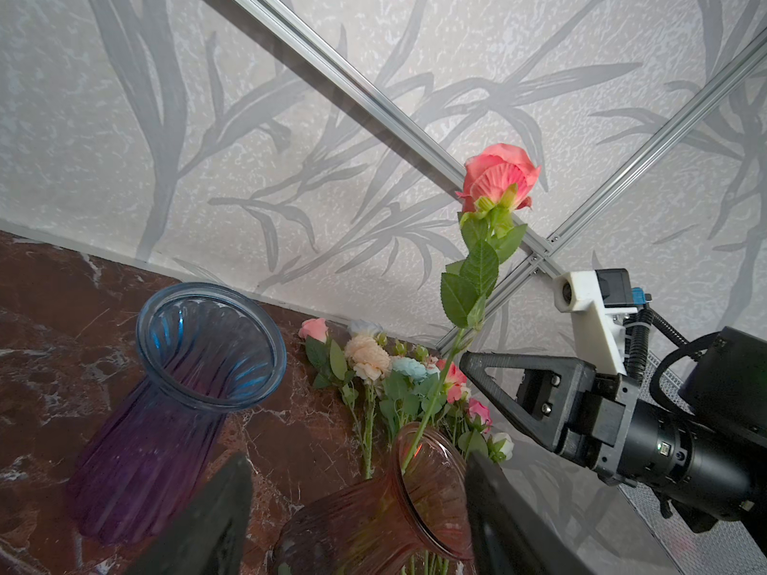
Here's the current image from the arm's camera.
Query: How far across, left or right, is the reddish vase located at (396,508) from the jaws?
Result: Maybe 30 millimetres to the right.
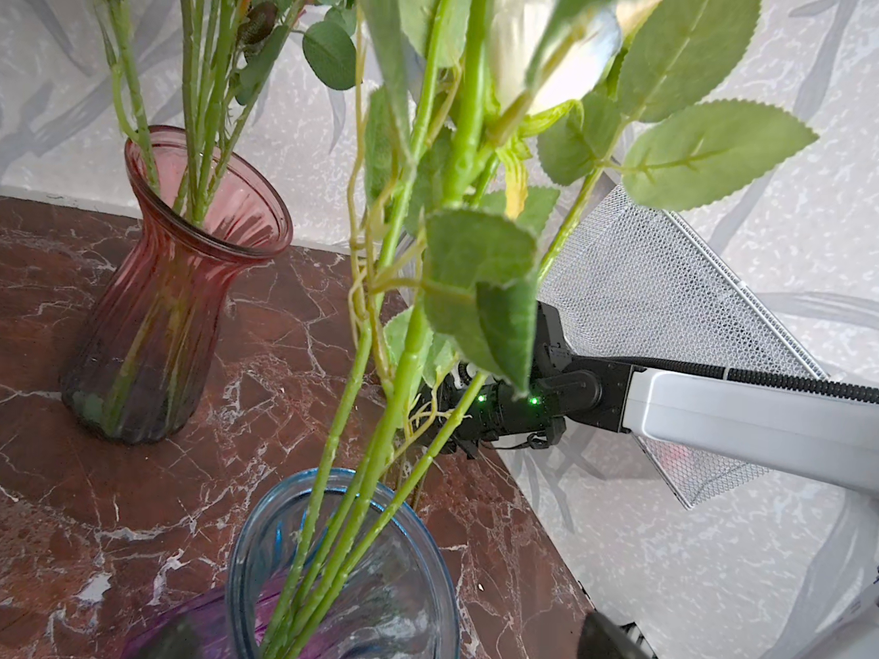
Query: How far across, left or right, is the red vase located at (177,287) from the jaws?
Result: Maybe 134 millimetres to the left.
